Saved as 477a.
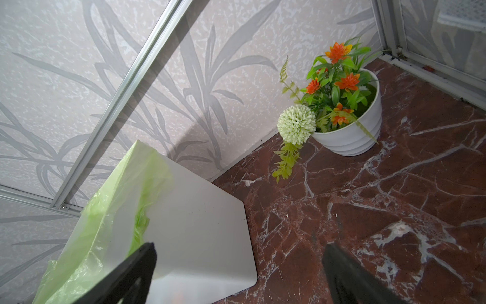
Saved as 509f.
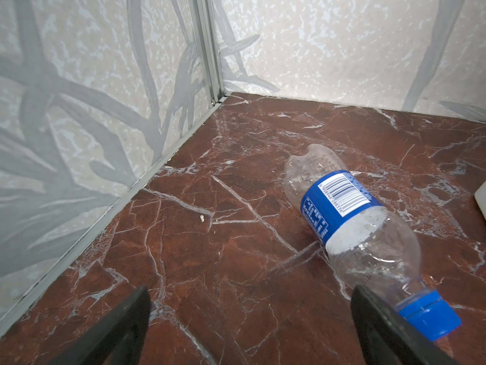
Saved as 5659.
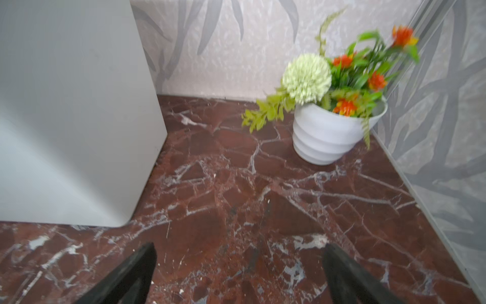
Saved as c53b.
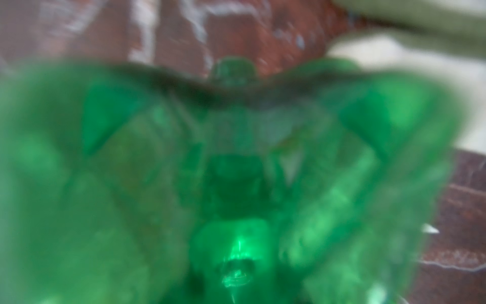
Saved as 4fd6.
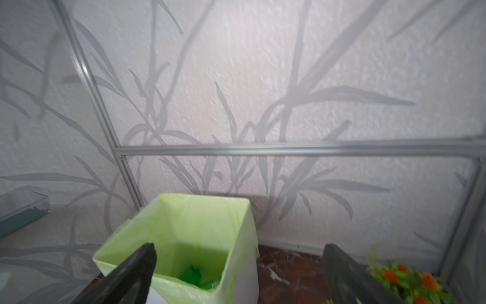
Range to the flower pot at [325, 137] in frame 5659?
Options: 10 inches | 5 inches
10 inches

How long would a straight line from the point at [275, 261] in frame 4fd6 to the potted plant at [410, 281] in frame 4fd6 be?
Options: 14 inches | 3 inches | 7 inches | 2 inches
14 inches

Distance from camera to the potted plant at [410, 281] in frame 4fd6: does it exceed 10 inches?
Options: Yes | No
Yes

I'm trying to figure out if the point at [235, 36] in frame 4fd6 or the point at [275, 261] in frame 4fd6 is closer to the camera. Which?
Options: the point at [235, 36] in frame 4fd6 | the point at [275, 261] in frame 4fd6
the point at [235, 36] in frame 4fd6

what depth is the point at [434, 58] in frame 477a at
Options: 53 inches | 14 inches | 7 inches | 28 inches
14 inches

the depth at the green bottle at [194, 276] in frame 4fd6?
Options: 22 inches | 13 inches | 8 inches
22 inches

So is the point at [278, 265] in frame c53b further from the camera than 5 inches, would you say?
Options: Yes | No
No

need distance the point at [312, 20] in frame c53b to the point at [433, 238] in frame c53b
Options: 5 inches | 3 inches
5 inches

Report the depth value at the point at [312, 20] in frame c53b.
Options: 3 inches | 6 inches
3 inches

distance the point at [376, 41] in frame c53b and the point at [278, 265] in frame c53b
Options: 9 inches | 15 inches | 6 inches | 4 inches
4 inches

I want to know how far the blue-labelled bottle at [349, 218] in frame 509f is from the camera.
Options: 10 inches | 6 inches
6 inches

